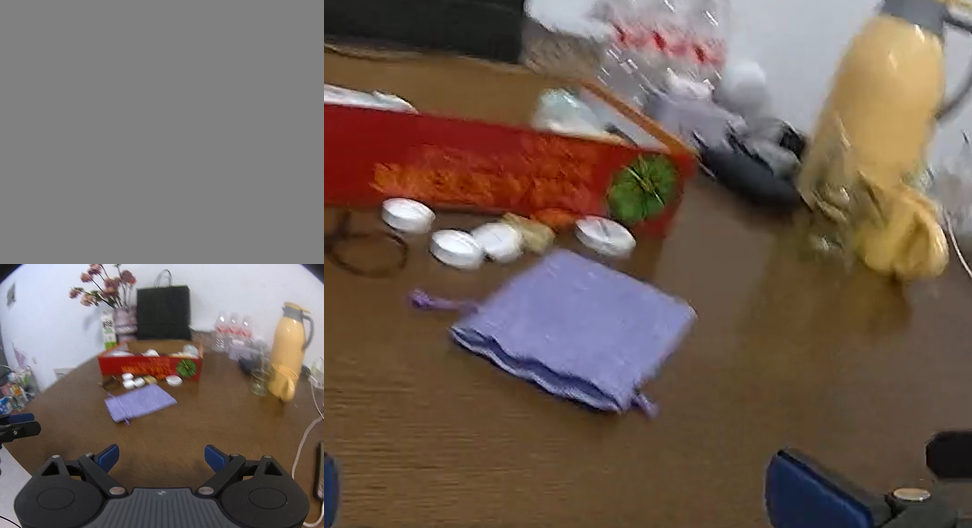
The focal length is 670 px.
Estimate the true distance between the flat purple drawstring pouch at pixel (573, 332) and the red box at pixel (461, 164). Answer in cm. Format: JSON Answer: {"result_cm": 15.4}
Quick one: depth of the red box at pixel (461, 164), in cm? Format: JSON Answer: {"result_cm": 42.7}
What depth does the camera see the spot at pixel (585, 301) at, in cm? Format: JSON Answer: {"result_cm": 38.4}
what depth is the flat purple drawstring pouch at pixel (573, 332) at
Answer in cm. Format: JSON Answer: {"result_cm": 34.6}
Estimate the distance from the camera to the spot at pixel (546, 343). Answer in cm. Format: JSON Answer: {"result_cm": 32.3}
